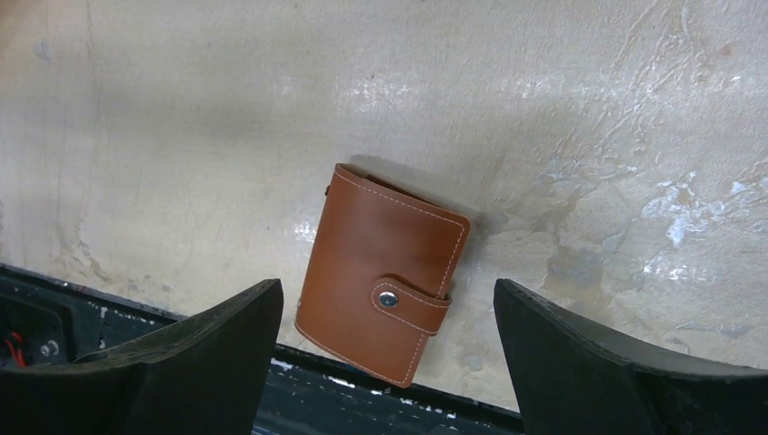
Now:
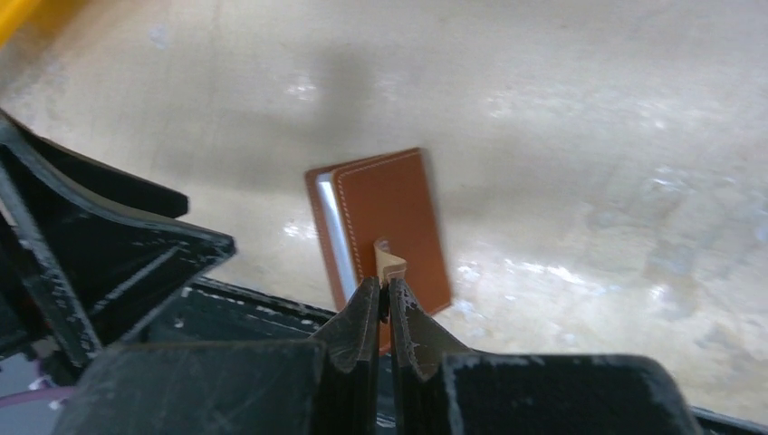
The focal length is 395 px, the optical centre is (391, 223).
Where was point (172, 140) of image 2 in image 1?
[72, 157]
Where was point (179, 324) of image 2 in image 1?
[104, 344]
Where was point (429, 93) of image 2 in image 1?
[295, 90]
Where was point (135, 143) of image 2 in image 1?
[42, 163]
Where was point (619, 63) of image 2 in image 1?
[489, 36]
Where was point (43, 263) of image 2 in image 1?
out of view
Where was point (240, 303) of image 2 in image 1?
[152, 322]
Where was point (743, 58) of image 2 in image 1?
[630, 17]
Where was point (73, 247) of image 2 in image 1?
out of view
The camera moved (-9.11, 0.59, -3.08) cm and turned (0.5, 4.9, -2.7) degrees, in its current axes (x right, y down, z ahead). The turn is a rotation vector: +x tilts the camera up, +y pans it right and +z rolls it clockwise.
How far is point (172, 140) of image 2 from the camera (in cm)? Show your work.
In image 1: (72, 157)
Lens distortion: small
With the camera's turn undone = (72, 157) rotated by (-0.5, -4.9, 2.7) degrees = (16, 139)
Parallax in x = 16 - 172 = -156 px
Pixels from centre = 16 - 391 = -375 px
Depth = (focal length * move right - pixels from centre * move ahead) / parallax = (395 * (-9.11) - (-375) * (-3.08)) / (-156) = (-3598.45 - 1155) / (-156) = -4753.45 / (-156) = 30.5 cm
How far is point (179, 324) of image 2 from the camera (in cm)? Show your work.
In image 1: (104, 344)
Lens distortion: small
With the camera's turn undone = (104, 344) rotated by (-0.5, -4.9, 2.7) degrees = (42, 341)
Parallax in x = 42 - 179 = -137 px
Pixels from centre = 42 - 391 = -349 px
Depth = (focal length * move right - pixels from centre * move ahead) / parallax = (395 * (-9.11) - (-349) * (-3.08)) / (-137) = (-3598.45 - 1074.92) / (-137) = -4673.37 / (-137) = 34.1 cm
